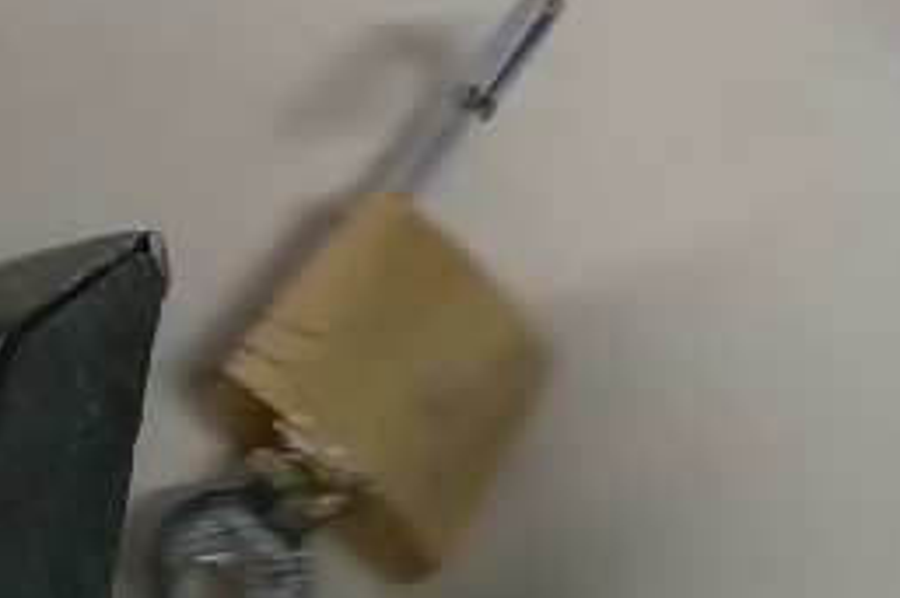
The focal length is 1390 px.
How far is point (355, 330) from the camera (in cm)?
10.6
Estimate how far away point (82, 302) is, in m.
0.091
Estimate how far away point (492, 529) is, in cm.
11.9
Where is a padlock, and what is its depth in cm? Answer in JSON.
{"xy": [376, 386], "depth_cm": 10.5}
